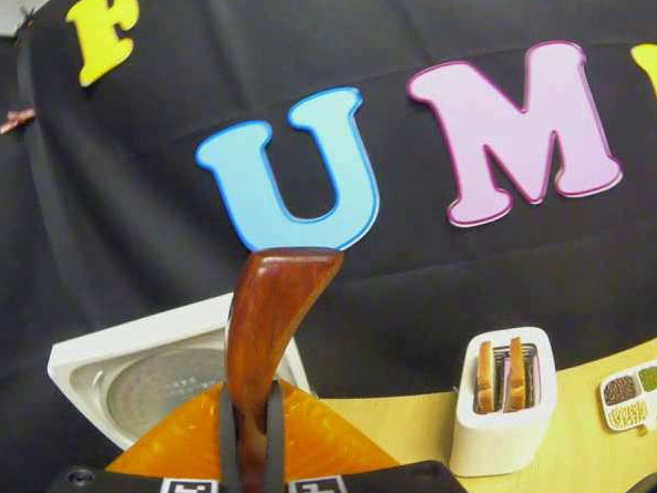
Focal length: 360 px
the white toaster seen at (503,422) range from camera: 32.7 cm
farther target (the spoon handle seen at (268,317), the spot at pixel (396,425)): the spot at pixel (396,425)
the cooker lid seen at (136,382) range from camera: 27.4 cm
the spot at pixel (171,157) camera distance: 63.1 cm
